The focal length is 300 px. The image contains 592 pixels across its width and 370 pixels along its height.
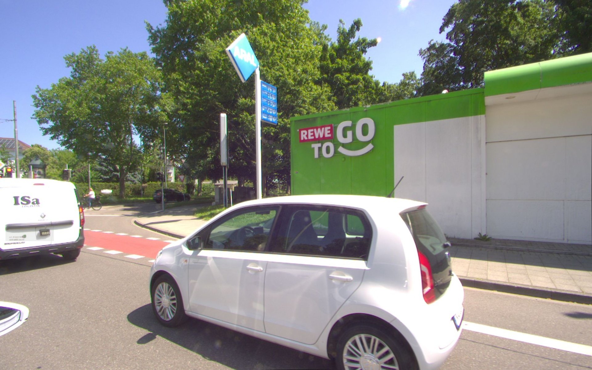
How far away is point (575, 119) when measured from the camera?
6.89 meters

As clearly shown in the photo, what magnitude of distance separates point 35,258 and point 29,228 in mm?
1482

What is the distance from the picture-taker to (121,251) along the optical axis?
7.80 m

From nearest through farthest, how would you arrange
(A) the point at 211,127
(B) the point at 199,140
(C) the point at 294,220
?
(C) the point at 294,220 → (B) the point at 199,140 → (A) the point at 211,127

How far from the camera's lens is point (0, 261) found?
19.4 ft

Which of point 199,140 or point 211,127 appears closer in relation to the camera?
point 199,140

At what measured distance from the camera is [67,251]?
689 cm

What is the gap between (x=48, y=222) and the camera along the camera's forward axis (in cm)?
612

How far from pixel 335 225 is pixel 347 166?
6.67 m

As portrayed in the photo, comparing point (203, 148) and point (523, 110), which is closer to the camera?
point (523, 110)

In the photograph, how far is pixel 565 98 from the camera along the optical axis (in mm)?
6992

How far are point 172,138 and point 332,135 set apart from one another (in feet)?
128

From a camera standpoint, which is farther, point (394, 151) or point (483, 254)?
point (394, 151)

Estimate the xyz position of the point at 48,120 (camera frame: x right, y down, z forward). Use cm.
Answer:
(-2875, -779, 3509)

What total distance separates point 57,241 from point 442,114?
9567 mm

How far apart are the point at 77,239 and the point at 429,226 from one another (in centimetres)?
719

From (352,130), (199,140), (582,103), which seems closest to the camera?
(582,103)

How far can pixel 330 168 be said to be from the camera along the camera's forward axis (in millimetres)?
9922

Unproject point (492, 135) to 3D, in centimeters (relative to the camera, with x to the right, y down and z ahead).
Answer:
(501, -135, 771)

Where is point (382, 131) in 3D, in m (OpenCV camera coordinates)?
(2.55, -1.68, 9.01)

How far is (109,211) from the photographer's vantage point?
888 inches

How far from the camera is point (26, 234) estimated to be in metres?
5.93

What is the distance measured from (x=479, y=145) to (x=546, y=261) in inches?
118
